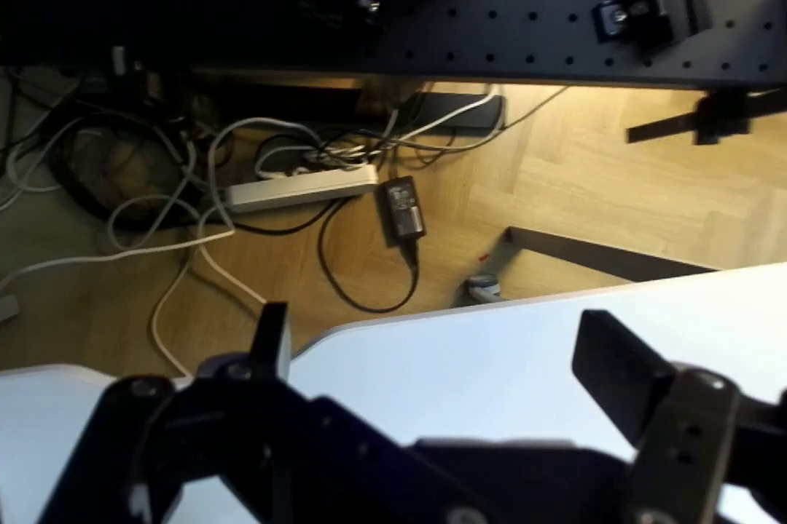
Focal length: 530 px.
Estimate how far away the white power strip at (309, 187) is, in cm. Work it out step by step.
True span ≈ 31.3 cm
Edge pixels: (227, 200), (377, 177)
Apparent span = √((377 − 227)² + (200 − 177)²) = 152 px
Depth = focal length × true span / apparent span = 530 × 31.3 / 152 = 109.1 cm
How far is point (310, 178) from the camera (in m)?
1.101
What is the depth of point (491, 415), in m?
0.491
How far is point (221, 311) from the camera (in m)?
1.201
